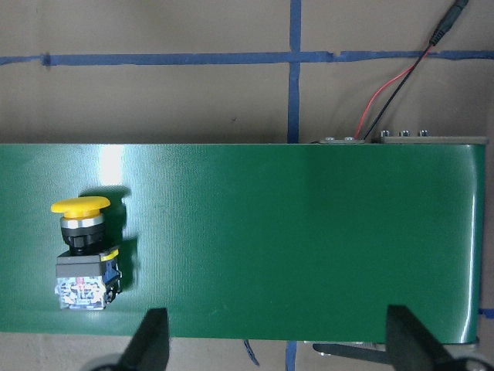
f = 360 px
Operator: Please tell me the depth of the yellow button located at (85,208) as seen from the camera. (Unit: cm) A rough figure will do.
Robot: About 26 cm.
